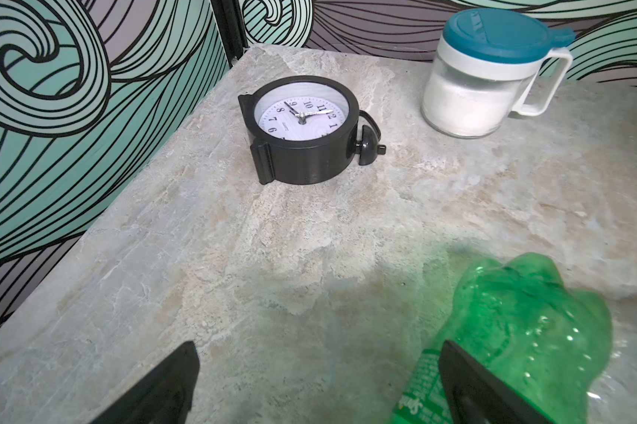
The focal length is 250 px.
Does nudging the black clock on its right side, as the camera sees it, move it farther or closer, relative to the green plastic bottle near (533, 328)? Farther.
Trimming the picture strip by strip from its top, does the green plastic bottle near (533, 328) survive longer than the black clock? Yes.
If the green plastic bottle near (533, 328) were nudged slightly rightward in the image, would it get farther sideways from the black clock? Yes.
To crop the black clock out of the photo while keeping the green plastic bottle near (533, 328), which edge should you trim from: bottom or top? Top.
